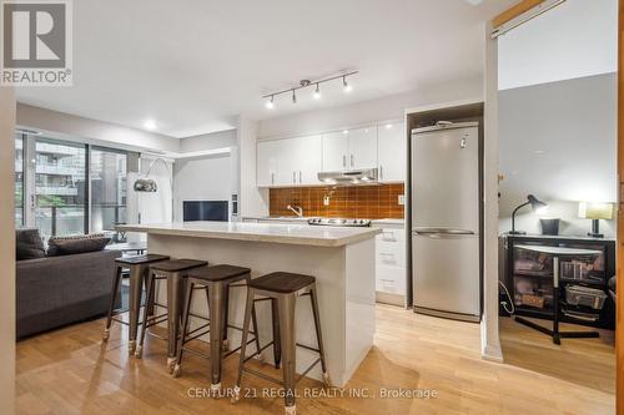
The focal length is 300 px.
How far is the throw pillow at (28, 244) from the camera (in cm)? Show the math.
Edge pixels: (30, 228), (30, 259)
True size ≈ 27.6 cm
Apparent size = 259 − 228 = 31 px
Distance = focal length × true size ÷ apparent size = 300 × 27.6 ÷ 31 = 267.1 cm
